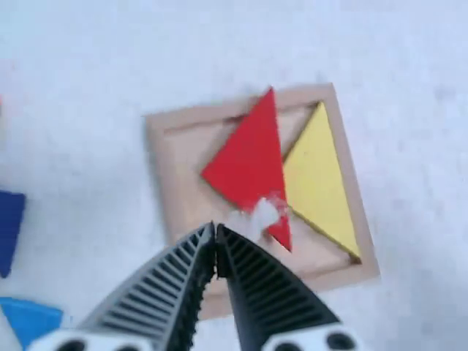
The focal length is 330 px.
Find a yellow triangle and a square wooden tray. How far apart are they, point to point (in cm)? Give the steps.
Yellow triangle: at (318, 183), depth ≈ 21.1 cm
Square wooden tray: at (179, 176), depth ≈ 20.7 cm
Offset across the image ≈ 8.8 cm
Depth offset = 21.1 - 20.7 = 0.4 cm
Total distance = √(offset across the image² + depth offset²) = √(8.8² + 0.4²) = 8.8 cm
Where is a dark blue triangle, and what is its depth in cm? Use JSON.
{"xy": [9, 220], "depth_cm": 18.7}
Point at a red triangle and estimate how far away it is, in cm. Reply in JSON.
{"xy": [248, 164], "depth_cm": 20.7}
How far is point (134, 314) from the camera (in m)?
0.084
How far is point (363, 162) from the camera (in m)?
0.222
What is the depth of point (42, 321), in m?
0.183
